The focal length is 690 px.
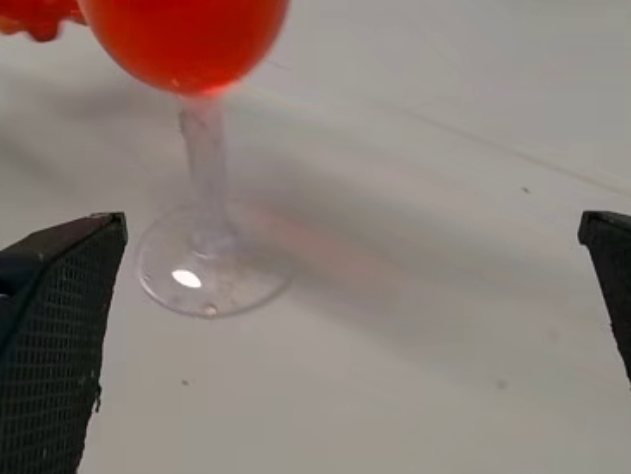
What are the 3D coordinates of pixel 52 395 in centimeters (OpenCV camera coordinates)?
(-2.9, 1.7, 7.6)

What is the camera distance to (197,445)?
23.7 centimetres

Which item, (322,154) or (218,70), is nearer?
(218,70)

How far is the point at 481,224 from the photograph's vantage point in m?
0.313

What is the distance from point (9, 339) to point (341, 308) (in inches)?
8.60

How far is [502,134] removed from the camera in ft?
1.203

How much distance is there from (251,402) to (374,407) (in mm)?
43

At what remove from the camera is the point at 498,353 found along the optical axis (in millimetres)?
260

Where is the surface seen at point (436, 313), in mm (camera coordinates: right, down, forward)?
(48, 30, 276)

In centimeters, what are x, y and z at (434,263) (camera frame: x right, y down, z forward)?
(5.1, 1.1, 29.6)

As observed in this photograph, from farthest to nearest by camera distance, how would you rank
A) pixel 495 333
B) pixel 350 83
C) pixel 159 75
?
pixel 350 83 → pixel 495 333 → pixel 159 75

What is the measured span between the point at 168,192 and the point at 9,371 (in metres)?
0.272

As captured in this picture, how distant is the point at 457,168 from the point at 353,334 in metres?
0.118

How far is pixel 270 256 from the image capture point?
29.9cm

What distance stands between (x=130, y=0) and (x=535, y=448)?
7.37 inches

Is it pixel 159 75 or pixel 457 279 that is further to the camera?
pixel 457 279

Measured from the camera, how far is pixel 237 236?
0.307 m

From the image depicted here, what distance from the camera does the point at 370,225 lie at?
0.314 metres

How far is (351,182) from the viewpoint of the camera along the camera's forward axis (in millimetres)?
336

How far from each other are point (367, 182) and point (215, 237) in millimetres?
82

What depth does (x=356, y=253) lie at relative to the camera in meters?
0.301

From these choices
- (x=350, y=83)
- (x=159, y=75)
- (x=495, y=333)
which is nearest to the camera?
(x=159, y=75)
